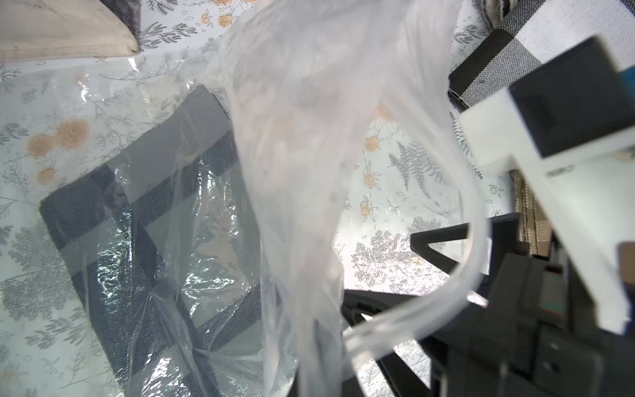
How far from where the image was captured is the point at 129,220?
0.865 feet

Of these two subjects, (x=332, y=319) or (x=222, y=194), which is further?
(x=222, y=194)

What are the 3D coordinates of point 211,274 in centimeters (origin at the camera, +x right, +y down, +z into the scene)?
(-12.6, 8.4, 25.6)

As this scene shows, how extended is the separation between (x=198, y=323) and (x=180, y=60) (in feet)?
1.014

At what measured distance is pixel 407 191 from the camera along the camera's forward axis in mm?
277

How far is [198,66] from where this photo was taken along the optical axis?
0.967 feet

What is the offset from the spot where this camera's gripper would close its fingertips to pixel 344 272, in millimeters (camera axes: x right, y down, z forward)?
(27, 31, 163)

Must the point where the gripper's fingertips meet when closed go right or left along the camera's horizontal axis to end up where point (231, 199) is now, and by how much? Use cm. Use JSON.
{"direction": "left", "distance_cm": 10.9}

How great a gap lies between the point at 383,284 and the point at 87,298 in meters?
0.337

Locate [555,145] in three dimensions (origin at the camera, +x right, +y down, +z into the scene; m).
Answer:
(0.082, -0.017, 0.078)

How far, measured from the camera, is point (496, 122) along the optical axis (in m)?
0.093

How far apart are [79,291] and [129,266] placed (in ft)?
0.192

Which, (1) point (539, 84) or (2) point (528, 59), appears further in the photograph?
(2) point (528, 59)

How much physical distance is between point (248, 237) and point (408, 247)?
19.1 centimetres

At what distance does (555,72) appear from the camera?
77mm

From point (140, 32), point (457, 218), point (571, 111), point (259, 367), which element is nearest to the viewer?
point (571, 111)

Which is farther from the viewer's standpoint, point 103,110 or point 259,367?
point 103,110

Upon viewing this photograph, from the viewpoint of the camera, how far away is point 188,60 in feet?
0.970

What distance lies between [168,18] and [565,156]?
16.85 inches

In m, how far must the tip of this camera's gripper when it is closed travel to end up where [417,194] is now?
0.224

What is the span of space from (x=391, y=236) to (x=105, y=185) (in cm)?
35.1

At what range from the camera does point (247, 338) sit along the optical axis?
24.6cm

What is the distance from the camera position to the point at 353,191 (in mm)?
276

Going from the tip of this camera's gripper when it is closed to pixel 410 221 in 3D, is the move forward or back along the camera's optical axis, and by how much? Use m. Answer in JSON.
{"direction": "forward", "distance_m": 0.177}

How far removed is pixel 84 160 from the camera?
0.273 meters

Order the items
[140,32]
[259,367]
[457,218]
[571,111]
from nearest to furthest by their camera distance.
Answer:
[571,111]
[259,367]
[457,218]
[140,32]

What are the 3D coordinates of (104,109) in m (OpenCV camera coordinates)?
(-0.276, -0.105, 0.284)
